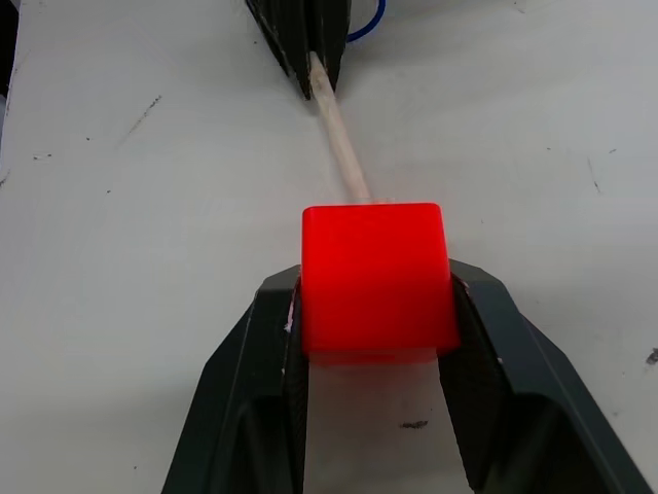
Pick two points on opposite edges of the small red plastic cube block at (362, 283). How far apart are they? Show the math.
Real size ≈ 2.8 cm
Opposite edges: (301, 286), (450, 281)
Size in the image = √((450 − 301)² + (286 − 281)²) = 149 px
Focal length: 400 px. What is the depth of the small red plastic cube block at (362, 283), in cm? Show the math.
Depth = focal length × real size ÷ size in the image = 400 × 2.8 ÷ 149 = 7.5 cm
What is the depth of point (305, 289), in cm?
7.6
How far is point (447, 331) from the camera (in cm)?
7.2
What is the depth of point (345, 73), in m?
0.128
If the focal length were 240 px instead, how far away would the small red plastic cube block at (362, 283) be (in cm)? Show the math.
Depth = focal length × real size ÷ size in the image = 240 × 2.8 ÷ 149 = 4.5 cm
